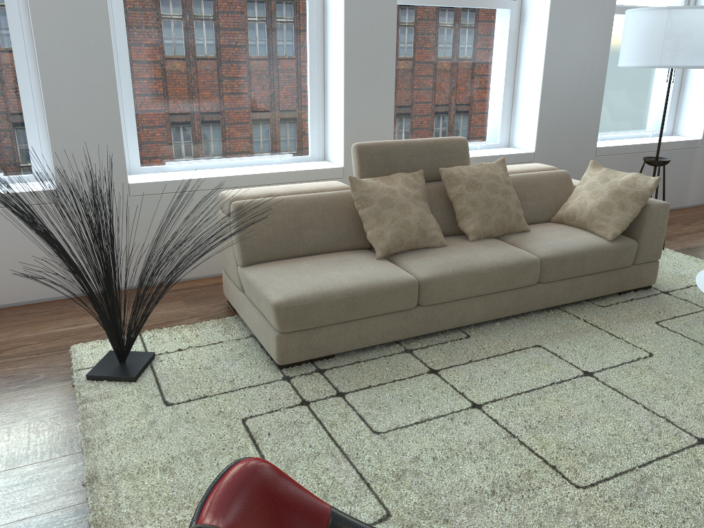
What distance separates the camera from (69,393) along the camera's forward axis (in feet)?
8.87

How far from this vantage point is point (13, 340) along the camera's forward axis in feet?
10.5

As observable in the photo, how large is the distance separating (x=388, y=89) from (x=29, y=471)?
321cm

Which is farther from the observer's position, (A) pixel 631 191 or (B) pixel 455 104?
(B) pixel 455 104

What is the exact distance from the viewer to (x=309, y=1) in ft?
13.7

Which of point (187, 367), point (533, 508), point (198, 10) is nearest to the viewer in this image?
point (533, 508)

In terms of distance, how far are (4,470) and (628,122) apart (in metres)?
5.76

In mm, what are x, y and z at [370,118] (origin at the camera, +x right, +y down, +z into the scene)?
(128, -1023, 4288)

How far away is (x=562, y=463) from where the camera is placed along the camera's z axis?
2.23 meters

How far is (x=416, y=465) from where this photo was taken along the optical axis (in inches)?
87.4

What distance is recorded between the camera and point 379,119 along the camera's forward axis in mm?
4321

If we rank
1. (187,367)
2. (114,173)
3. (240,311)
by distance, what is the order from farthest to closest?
(114,173), (240,311), (187,367)

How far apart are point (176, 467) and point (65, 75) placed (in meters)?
2.35

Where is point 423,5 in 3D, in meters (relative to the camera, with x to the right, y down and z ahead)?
(0.53, -1.94, 4.57)

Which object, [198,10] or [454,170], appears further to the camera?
[198,10]

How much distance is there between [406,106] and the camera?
476 cm

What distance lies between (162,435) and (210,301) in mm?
1410

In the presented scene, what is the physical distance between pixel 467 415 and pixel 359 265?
99 cm

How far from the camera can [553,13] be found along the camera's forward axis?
471cm

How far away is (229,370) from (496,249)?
161 centimetres

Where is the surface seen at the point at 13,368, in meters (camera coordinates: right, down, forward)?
(-1.62, 0.50, 2.91)

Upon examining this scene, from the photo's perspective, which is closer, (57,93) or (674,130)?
(57,93)

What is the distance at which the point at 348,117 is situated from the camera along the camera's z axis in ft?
13.8
